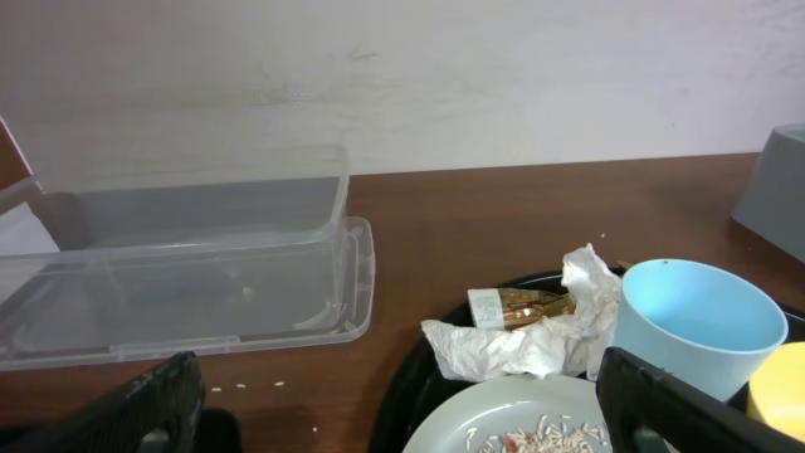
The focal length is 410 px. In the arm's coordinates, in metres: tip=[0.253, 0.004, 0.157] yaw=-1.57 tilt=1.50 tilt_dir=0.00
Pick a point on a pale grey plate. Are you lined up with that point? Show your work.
Pale grey plate: at (459, 422)
Spot straight below the gripper: below the image
Gap right in the image ~ 0.027 m
Gap up in the image ~ 0.088 m
Image right, in the arm's axes = (cos(yaw), sin(yaw)) = (cos(-1.57), sin(-1.57)) = (0.001, -1.000)
Image up, in the arm's axes = (-sin(yaw), cos(yaw)) = (1.000, 0.001)
Move = gap right * image right + gap up * image up = 0.027 * (0.001, -1.000) + 0.088 * (1.000, 0.001) = (0.088, -0.027) m
Goal = tip + move = (0.253, 0.004) + (0.088, -0.027) = (0.341, -0.023) m
Length of the move = sqrt(0.088**2 + (-0.027)**2) = 0.092 m
Lined up (within 0.02 m)? 0.092 >= 0.02, so no
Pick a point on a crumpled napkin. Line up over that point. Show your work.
Crumpled napkin: at (528, 346)
Spot straight below the gripper: below the image
Gap right in the image ~ 0.077 m
Gap up in the image ~ 0.127 m
Image right, in the arm's axes = (cos(yaw), sin(yaw)) = (cos(-1.57), sin(-1.57)) = (0.001, -1.000)
Image up, in the arm's axes = (-sin(yaw), cos(yaw)) = (1.000, 0.001)
Move = gap right * image right + gap up * image up = 0.077 * (0.001, -1.000) + 0.127 * (1.000, 0.001) = (0.127, -0.077) m
Goal = tip + move = (0.253, 0.004) + (0.127, -0.077) = (0.380, -0.073) m
Length of the move = sqrt(0.127**2 + (-0.077)**2) = 0.149 m
Lined up to begin with (within 0.02 m)? 0.149 >= 0.02, so no
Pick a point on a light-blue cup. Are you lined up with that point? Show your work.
Light-blue cup: at (692, 329)
Spot straight below the gripper: below the image
Gap right in the image ~ 0.180 m
Gap up in the image ~ 0.127 m
Image right, in the arm's axes = (cos(yaw), sin(yaw)) = (cos(-1.57), sin(-1.57)) = (0.001, -1.000)
Image up, in the arm's axes = (-sin(yaw), cos(yaw)) = (1.000, 0.001)
Move = gap right * image right + gap up * image up = 0.180 * (0.001, -1.000) + 0.127 * (1.000, 0.001) = (0.127, -0.180) m
Goal = tip + move = (0.253, 0.004) + (0.127, -0.180) = (0.380, -0.176) m
Length of the move = sqrt(0.127**2 + (-0.180)**2) = 0.220 m
Lined up (within 0.02 m)? 0.220 >= 0.02, so no
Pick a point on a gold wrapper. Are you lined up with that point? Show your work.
Gold wrapper: at (511, 306)
Spot straight below the gripper: below the image
Gap right in the image ~ 0.076 m
Gap up in the image ~ 0.173 m
Image right, in the arm's axes = (cos(yaw), sin(yaw)) = (cos(-1.57), sin(-1.57)) = (0.001, -1.000)
Image up, in the arm's axes = (-sin(yaw), cos(yaw)) = (1.000, 0.001)
Move = gap right * image right + gap up * image up = 0.076 * (0.001, -1.000) + 0.173 * (1.000, 0.001) = (0.173, -0.076) m
Goal = tip + move = (0.253, 0.004) + (0.173, -0.076) = (0.426, -0.072) m
Length of the move = sqrt(0.173**2 + (-0.076)**2) = 0.189 m
Lined up (within 0.02 m)? 0.189 >= 0.02, so no
